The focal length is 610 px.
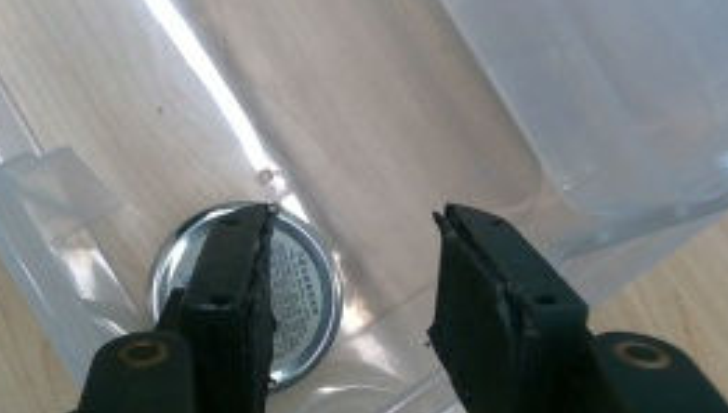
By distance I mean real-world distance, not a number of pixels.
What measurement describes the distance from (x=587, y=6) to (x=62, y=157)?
23.6cm

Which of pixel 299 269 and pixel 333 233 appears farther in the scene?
pixel 333 233

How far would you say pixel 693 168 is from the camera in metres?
0.286

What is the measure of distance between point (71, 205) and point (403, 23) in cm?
15.5

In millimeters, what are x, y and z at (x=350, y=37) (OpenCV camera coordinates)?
(-7, -71, 256)

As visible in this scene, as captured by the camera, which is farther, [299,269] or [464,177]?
[464,177]

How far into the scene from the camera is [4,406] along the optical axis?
0.205m

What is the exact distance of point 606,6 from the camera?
0.288m

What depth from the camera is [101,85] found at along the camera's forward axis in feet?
0.748

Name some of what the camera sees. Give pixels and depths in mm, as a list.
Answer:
- tin (311,286): 217 mm

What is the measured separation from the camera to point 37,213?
0.709ft

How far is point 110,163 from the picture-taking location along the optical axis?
22.5 cm

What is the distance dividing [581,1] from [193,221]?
7.84 inches

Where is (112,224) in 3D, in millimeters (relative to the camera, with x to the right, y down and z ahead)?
(-96, 7, 223)

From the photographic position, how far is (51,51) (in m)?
0.225

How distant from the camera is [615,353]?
0.235ft

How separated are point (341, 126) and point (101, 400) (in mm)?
198

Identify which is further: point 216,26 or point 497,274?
point 216,26
